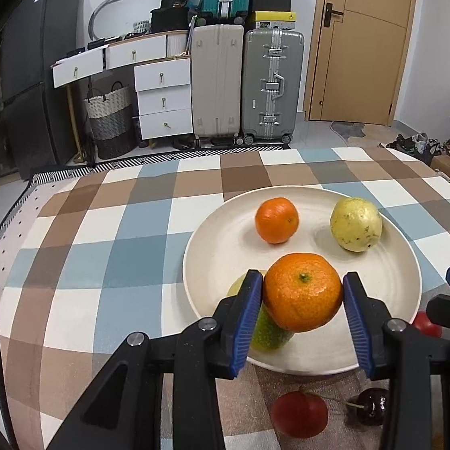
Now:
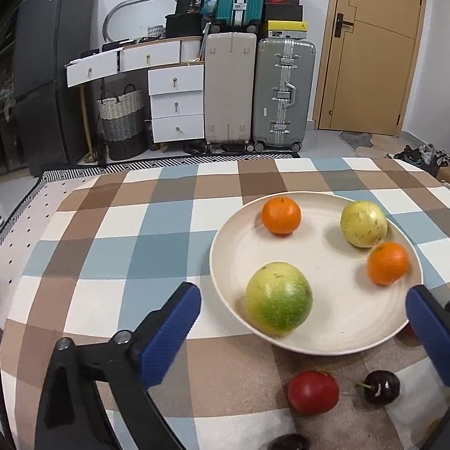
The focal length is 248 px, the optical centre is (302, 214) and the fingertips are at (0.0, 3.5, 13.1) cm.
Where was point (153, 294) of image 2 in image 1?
[130, 303]
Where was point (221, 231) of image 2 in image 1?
[197, 232]
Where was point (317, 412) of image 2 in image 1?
[304, 435]
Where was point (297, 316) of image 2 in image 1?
[283, 333]
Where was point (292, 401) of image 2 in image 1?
[276, 423]
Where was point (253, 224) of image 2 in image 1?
[232, 224]
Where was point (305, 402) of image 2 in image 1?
[290, 424]
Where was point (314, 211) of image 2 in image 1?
[301, 207]
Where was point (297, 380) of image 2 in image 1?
[281, 401]
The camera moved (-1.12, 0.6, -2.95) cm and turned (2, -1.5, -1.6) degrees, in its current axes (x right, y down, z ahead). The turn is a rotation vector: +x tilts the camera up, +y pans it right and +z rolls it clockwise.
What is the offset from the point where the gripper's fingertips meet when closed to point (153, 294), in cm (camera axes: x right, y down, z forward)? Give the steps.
Same point in image 1: (130, 303)
Lens distortion: too large to triangulate
Depth by eye: about 22.1 cm
Right of the camera: about -16.0 cm
Down from the camera: about 8.6 cm
From the fingertips = (right, down, depth) - fingertips = (-16.0, 8.6, 22.1) - (0.0, 3.5, 13.1) = (-16.0, 5.1, 9.0) cm
Between the fingers? no
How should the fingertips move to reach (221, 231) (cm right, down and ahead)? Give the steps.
Same point in image 1: (197, 232)
Lens distortion: too large to triangulate
Depth by eye: about 27.0 cm
Right of the camera: about -9.1 cm
Down from the camera: about 1.9 cm
From the fingertips = (right, down, depth) - fingertips = (-9.1, 1.9, 27.0) - (0.0, 3.5, 13.1) = (-9.1, -1.6, 13.9) cm
Between the fingers? no
